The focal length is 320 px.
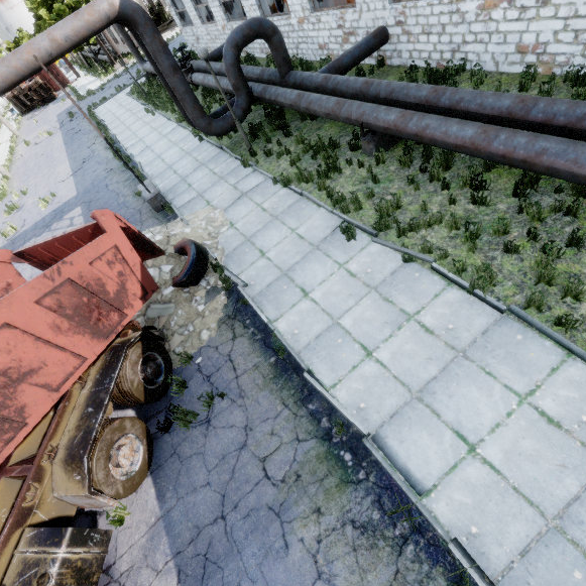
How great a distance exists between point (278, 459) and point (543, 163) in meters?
6.54

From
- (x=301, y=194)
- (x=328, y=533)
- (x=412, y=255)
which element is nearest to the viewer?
(x=328, y=533)

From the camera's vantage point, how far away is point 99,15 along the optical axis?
8.69m

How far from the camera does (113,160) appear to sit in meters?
17.9

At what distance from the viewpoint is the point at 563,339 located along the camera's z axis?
4.61 metres

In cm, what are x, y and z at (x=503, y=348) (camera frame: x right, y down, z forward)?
(323, 86, 496)

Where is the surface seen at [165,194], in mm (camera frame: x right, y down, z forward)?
(-5041, -3908, 12820)

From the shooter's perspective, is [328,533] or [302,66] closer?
[328,533]

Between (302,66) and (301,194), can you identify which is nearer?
(301,194)

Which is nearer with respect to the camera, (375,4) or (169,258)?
(169,258)

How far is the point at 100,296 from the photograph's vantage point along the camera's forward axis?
5449 mm

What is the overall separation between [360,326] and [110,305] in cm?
452

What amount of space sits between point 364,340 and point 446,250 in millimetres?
2306

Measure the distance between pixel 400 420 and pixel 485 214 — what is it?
14.8ft

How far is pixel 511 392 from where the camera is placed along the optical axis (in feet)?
15.0

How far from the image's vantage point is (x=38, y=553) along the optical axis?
13.4 ft

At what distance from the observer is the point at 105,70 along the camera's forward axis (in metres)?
38.4

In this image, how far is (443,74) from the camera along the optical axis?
981 centimetres

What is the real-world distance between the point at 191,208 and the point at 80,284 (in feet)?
22.4

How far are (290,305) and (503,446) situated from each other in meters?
4.34

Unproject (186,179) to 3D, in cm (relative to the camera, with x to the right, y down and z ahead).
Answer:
(-429, -455, 1296)

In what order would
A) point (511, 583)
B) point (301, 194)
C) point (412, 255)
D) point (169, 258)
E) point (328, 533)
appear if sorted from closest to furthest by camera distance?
point (511, 583) → point (328, 533) → point (412, 255) → point (169, 258) → point (301, 194)

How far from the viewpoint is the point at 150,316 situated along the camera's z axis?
8.06 meters
